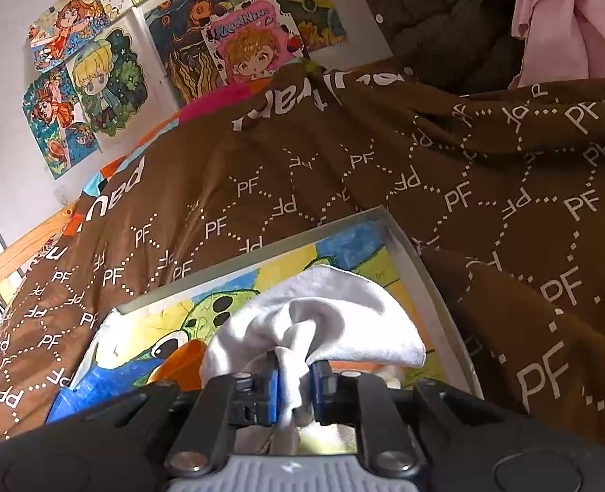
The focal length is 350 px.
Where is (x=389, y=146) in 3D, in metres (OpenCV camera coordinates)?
(0.106, -0.123, 0.411)

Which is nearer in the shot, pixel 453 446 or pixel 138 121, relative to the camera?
pixel 453 446

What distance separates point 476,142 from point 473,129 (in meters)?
0.015

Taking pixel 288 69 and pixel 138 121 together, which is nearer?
pixel 288 69

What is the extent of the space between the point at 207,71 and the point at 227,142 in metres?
0.537

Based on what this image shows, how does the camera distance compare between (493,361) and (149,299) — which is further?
(149,299)

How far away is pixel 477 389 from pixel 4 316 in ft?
2.528

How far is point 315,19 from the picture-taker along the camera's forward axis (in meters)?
0.833

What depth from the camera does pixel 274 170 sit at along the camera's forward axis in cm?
47.6

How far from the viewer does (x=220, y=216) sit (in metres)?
0.464

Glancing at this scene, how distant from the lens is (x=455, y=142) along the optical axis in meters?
0.343

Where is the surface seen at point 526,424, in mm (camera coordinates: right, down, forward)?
(49, 37, 57)

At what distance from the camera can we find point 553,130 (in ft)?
0.754

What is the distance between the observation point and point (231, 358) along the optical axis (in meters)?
0.152

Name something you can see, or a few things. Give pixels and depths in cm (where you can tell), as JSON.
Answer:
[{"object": "bunched white cloth", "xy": [321, 320], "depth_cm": 13.7}, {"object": "tray", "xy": [411, 249], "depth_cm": 26.6}, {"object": "orange strip", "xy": [179, 362]}]

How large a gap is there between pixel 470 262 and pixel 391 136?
0.798 ft

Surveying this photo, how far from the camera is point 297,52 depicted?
87.3 cm

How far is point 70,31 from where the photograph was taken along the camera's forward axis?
803mm
